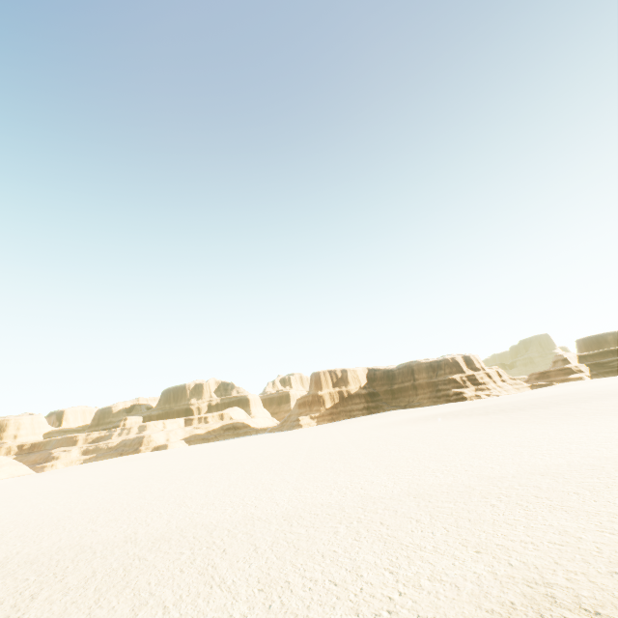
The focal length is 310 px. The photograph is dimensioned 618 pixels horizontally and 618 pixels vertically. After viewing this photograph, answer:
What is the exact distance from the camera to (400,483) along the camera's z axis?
10547mm

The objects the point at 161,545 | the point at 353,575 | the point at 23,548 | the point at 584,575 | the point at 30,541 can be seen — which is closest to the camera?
the point at 584,575

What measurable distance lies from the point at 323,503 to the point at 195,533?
3.77 m

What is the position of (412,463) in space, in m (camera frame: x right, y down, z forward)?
(4.59, 6.80, 13.65)

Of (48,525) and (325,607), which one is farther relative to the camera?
(48,525)

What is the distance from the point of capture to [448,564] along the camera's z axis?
5.00 meters

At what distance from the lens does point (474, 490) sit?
8523 millimetres

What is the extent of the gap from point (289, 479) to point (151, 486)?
37.7 ft

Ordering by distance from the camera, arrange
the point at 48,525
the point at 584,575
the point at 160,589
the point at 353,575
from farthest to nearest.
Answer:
the point at 48,525 → the point at 160,589 → the point at 353,575 → the point at 584,575

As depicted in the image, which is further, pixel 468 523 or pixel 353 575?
pixel 468 523

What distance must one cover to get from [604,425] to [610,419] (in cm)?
222

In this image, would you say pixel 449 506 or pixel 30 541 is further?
pixel 30 541

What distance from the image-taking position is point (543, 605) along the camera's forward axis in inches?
147

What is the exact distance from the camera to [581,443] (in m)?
12.0

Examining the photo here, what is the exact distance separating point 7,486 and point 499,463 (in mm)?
66801

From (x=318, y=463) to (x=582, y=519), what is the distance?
13.9 meters

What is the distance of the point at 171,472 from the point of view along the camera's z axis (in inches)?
1049

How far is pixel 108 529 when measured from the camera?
425 inches

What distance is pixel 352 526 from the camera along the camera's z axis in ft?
24.0

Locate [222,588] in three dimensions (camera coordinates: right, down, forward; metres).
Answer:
(-1.52, 4.90, 5.42)

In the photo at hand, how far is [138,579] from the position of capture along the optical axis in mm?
6336

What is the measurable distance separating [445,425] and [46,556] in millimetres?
28278

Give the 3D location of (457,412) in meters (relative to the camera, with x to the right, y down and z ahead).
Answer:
(21.24, 14.88, 44.28)
